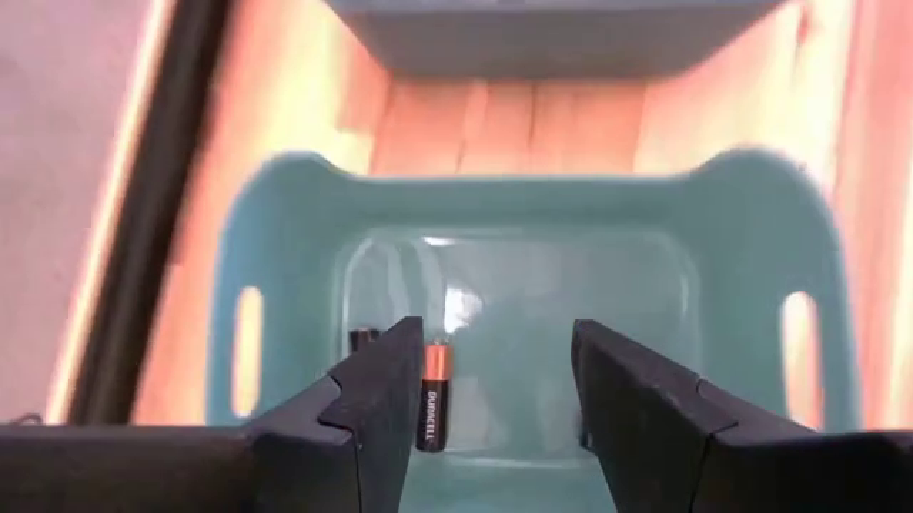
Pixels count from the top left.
> Tell me the up/down offset of the black-and-copper battery near x=438, y=351 relative to the end effector's line of sight in the wrist image. (in inches)
Go 2.3in down.
> How far must the fingertips go to be at the lighter teal bin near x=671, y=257, in inches?
My estimate: 5.8in.
> How far forward, along the gripper's axis, is the black-and-copper battery near x=438, y=351 from the tips of the jaws, in inches?
3.6in from the fingertips.
> How far should you strafe to line up with the black-and-copper battery near x=438, y=351, in inches?
Approximately 0.8in to the left.
